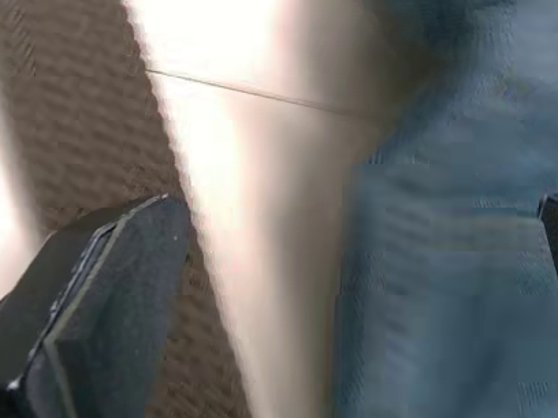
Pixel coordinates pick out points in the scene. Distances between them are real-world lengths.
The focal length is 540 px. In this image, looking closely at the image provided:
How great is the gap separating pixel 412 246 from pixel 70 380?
0.088 meters

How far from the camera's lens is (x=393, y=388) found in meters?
0.128

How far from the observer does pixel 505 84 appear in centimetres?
13.1

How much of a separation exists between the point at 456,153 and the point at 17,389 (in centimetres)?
10.6

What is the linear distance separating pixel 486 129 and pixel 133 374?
3.89 inches

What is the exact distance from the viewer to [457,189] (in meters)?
0.132

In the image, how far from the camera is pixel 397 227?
0.131 metres

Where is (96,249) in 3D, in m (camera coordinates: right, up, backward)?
(-0.023, -0.005, -0.073)

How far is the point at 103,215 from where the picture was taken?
0.270 feet

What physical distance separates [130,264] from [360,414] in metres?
0.075

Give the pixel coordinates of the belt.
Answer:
[82, 130]

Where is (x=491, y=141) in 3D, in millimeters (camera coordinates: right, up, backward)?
(54, 17, -131)

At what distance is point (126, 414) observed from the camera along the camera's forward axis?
7.5 cm

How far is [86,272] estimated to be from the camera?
2.76 inches

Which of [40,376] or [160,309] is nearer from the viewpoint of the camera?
[40,376]

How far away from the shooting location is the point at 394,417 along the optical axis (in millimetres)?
128
